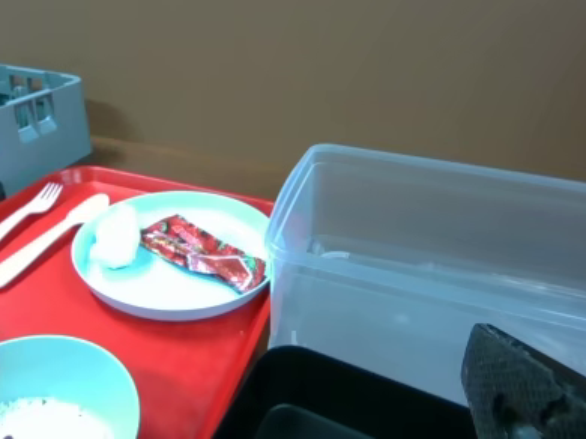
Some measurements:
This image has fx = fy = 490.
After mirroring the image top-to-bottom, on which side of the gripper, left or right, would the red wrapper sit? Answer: Left
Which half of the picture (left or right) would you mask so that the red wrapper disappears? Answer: Left
